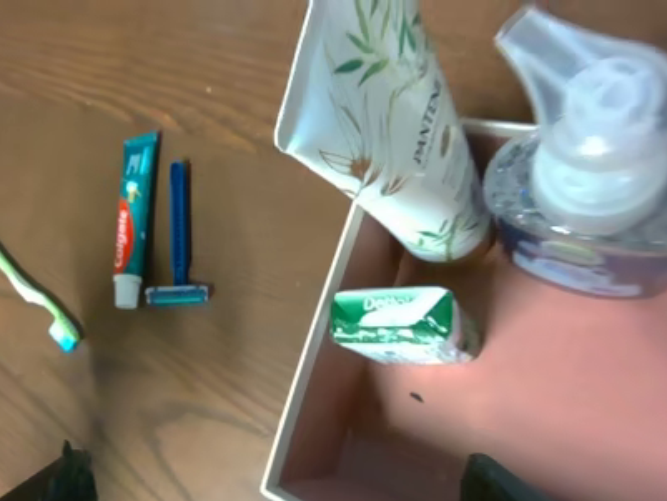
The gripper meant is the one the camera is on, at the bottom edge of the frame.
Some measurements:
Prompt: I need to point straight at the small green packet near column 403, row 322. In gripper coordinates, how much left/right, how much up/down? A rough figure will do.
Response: 5 centimetres to the right; 4 centimetres down

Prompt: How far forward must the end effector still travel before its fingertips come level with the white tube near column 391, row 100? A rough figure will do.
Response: Roughly 11 centimetres

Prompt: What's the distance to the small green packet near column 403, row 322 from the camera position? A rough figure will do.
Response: Roughly 23 centimetres

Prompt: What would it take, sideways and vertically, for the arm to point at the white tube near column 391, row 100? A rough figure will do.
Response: 4 centimetres to the right; 6 centimetres up

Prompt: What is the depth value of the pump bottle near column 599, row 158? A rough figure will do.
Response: Roughly 16 centimetres

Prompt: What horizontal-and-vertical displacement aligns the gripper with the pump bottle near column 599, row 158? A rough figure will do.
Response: 10 centimetres to the right; 4 centimetres up

